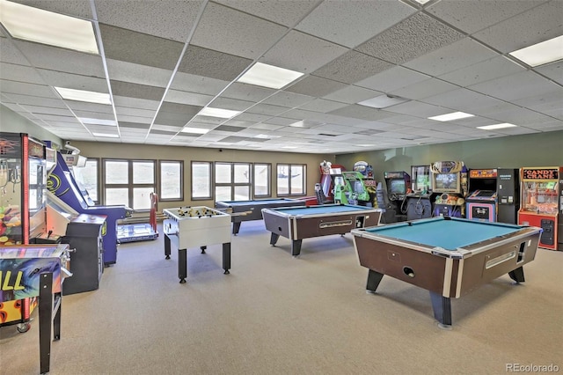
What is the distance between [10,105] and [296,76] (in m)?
4.07

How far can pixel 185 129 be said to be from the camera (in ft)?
18.7

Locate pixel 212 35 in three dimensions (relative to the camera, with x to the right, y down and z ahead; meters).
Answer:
(-0.50, -1.11, 1.96)

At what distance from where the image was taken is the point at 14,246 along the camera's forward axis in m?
2.17

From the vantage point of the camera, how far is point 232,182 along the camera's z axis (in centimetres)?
964

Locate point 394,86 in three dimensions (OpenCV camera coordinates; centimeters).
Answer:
(128, -114, 304)

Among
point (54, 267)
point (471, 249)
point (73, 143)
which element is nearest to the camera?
point (54, 267)

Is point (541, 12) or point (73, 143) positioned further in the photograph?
point (73, 143)

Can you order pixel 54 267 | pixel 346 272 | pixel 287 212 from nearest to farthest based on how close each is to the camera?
1. pixel 54 267
2. pixel 346 272
3. pixel 287 212

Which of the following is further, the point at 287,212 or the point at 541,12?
the point at 287,212

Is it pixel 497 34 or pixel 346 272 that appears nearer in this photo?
pixel 497 34

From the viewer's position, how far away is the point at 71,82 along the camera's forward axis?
288 cm

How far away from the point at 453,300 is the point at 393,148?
6823mm

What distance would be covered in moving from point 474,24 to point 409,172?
7522 mm

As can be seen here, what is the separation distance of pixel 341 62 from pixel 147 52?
1669 millimetres

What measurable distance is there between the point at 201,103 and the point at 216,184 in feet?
19.0

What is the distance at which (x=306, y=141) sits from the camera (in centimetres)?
751

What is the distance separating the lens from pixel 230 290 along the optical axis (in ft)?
10.9

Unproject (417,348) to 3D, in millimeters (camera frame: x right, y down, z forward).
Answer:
(1108, 1309, 2189)

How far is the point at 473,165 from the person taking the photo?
23.4 feet

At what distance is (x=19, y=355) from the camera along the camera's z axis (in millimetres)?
2102

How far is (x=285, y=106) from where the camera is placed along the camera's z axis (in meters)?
3.90

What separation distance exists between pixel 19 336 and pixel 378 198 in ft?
25.4
